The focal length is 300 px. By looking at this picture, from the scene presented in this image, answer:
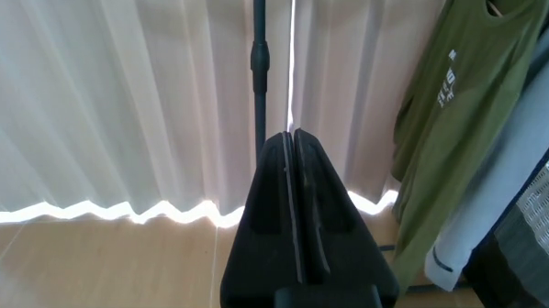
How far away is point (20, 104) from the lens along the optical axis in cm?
87.8

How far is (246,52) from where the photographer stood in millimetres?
820

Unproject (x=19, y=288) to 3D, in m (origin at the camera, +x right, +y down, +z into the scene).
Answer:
(-0.904, 0.478, 1.017)

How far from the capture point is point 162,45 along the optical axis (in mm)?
800

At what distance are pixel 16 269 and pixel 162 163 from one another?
2.194ft

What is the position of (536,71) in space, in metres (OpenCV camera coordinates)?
(0.448, -0.142, 0.512)

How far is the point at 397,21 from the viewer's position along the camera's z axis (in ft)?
2.61

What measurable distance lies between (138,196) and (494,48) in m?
1.20

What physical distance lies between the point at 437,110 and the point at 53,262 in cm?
136.9

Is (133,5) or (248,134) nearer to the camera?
(133,5)

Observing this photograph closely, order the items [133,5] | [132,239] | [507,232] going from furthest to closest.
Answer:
[132,239] > [507,232] > [133,5]

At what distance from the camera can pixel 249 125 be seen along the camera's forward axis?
3.198 ft

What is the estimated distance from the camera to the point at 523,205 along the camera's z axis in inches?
33.44

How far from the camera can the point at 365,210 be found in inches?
49.26

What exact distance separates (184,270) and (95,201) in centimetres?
48.0

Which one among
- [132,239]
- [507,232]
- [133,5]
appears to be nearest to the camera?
[133,5]

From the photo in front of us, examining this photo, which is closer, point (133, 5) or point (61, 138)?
point (133, 5)

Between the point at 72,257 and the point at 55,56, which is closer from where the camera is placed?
the point at 55,56

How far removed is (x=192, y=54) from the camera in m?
0.83

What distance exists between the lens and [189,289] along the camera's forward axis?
1022 mm

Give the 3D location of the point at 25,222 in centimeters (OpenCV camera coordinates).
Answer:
(-104.9, 28.9, 120.8)

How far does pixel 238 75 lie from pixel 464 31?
1.823 feet

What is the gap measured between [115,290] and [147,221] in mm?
291
